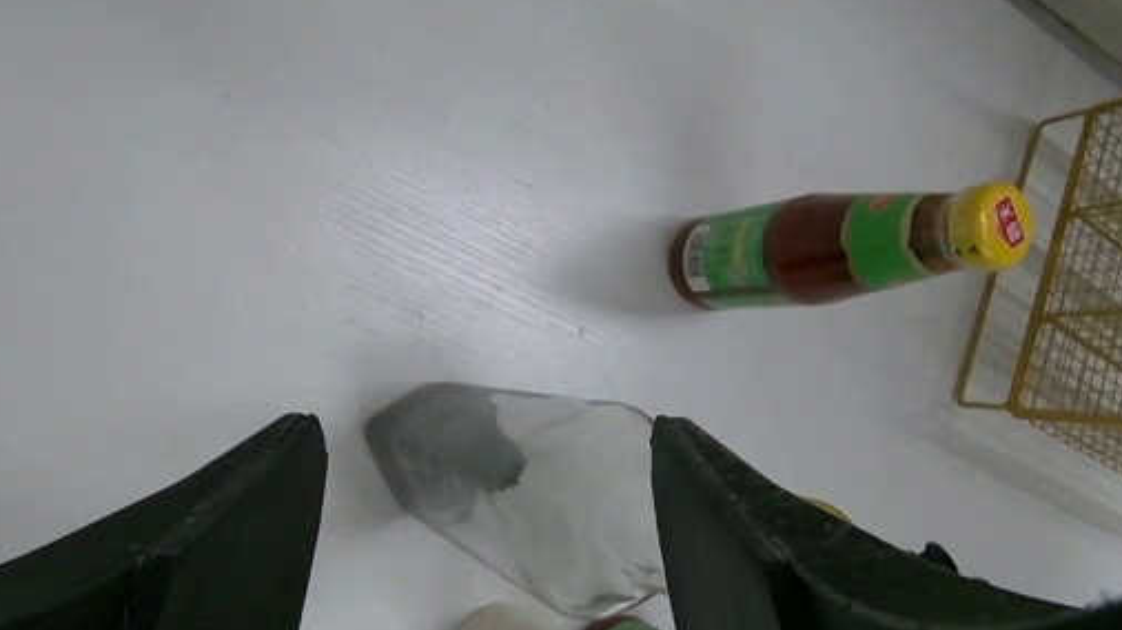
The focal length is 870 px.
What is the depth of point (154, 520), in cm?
9.6
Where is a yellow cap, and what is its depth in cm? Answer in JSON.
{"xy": [990, 216], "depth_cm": 31.7}
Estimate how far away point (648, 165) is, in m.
0.474
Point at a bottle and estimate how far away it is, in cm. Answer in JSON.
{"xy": [812, 249], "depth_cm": 38.1}
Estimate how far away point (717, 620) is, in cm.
9.9
